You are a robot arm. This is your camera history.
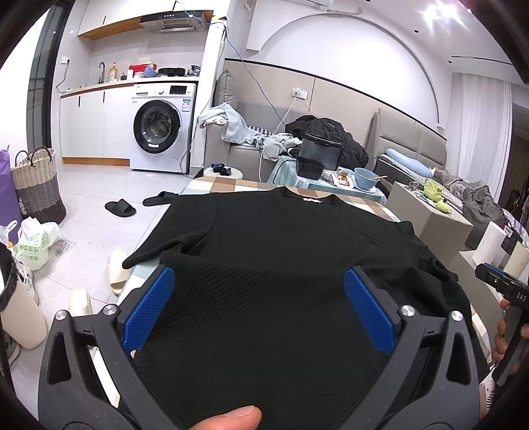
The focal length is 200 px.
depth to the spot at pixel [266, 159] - 161.9 centimeters
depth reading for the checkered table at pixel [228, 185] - 69.1 centimeters
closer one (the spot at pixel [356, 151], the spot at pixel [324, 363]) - the spot at pixel [324, 363]
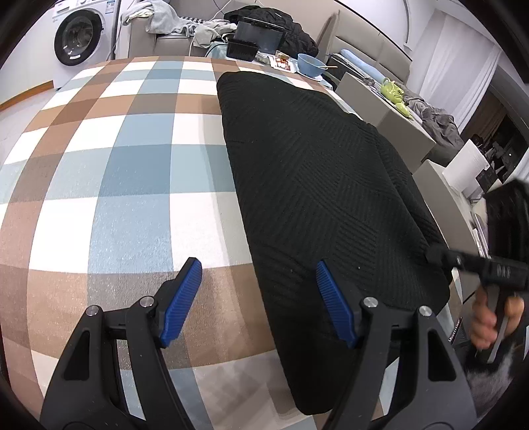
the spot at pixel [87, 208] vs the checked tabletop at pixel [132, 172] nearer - the spot at pixel [87, 208]
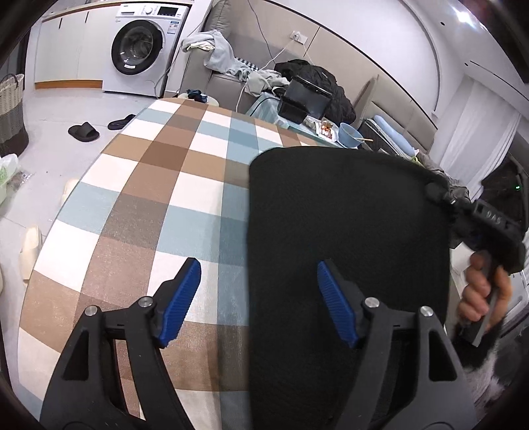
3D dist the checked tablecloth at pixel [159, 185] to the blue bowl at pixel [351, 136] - 108.3 centimeters
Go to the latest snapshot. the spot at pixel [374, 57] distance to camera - 185.1 centimeters
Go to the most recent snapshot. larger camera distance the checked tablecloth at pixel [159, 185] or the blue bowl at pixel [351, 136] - the blue bowl
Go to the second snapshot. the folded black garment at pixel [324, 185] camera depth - 16.3 centimeters
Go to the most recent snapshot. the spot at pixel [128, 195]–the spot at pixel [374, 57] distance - 313.5 centimeters
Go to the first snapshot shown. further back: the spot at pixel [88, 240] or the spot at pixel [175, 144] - the spot at pixel [175, 144]
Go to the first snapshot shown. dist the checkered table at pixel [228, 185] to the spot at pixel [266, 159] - 99.4 centimeters
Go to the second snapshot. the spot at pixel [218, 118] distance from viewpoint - 24.1 centimeters
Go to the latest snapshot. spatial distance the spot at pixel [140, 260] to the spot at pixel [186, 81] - 151.5 centimeters
